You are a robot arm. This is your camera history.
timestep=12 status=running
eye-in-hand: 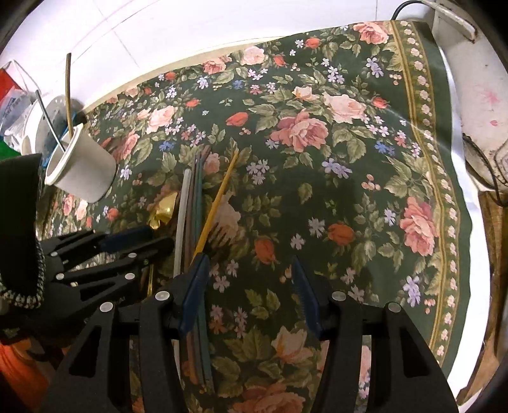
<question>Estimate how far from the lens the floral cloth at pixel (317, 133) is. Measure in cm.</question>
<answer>about 18.5 cm</answer>
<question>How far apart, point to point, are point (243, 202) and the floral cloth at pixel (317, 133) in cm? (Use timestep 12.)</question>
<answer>about 10.7 cm</answer>
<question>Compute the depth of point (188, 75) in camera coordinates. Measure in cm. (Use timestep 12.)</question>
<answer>about 27.7 cm</answer>
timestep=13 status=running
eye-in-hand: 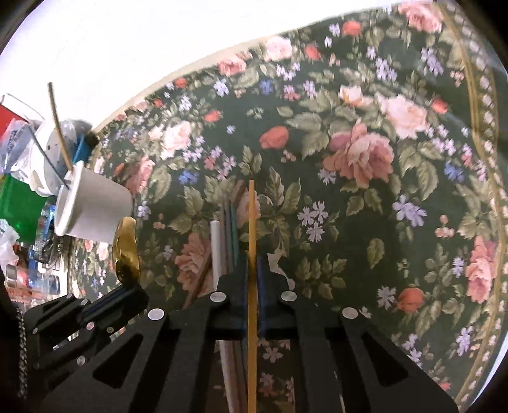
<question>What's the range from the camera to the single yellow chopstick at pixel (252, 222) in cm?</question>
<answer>about 13.7 cm</answer>
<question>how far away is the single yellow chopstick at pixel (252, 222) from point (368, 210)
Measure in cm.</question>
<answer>about 8.3 cm</answer>
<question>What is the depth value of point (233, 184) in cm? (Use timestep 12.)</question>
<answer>about 18.3 cm</answer>
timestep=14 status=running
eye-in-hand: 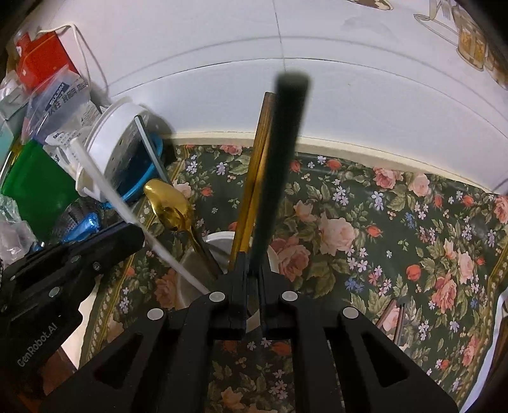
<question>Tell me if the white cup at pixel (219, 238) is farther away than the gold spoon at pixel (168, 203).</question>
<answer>yes</answer>
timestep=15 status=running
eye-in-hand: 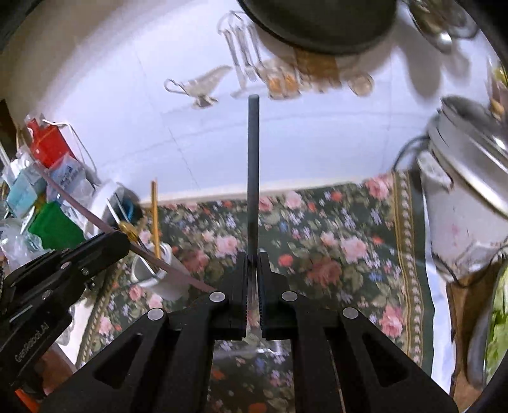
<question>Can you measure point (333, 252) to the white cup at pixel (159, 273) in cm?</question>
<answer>about 31.1 cm</answer>
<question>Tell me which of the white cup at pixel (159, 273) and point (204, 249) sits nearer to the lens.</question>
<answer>the white cup at pixel (159, 273)</answer>
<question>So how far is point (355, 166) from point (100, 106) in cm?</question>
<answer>about 60.3 cm</answer>
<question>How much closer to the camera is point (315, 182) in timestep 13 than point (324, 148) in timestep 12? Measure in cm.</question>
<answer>3.5 cm</answer>
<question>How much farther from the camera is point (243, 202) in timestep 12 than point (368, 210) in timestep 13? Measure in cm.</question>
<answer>5.5 cm</answer>
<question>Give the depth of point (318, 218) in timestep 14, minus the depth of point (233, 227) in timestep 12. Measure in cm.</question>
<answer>8.6 cm</answer>
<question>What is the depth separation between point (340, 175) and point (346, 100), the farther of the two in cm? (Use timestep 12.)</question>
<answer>about 3.6 cm</answer>
